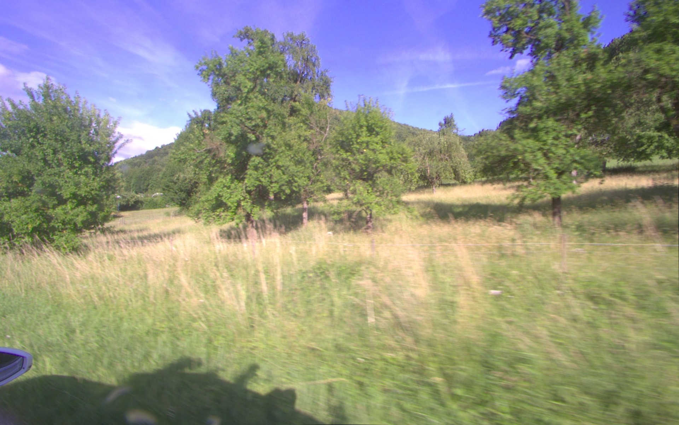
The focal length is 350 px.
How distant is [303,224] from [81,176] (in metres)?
10.4

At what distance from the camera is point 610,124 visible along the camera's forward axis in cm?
1226

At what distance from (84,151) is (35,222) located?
2.83 meters

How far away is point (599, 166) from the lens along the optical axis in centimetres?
1009

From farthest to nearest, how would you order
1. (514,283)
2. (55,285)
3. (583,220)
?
(583,220) → (55,285) → (514,283)

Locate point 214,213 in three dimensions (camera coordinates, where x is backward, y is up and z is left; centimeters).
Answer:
(-1581, 25, 569)

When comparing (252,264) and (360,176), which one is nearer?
(252,264)

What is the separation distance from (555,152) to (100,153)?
16.5 m

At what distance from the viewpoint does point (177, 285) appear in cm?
757

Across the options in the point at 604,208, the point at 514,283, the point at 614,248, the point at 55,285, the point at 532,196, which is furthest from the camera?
the point at 604,208

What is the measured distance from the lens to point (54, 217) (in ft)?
44.5

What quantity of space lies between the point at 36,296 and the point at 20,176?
746cm

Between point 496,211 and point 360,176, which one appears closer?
point 360,176

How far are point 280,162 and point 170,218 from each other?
39020mm

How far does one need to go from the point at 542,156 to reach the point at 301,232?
11022mm

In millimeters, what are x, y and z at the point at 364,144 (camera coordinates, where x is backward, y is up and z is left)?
(-15174, 3127, -1064)

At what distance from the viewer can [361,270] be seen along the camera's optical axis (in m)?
7.07

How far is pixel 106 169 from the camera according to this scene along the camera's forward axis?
13682 mm

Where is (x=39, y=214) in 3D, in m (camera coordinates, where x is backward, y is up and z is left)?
(-11.71, 0.16, 10.15)

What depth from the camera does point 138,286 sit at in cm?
666

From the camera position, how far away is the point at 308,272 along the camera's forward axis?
7.70m

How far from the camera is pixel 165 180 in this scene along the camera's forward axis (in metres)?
48.2

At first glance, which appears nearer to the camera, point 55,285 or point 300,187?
point 55,285
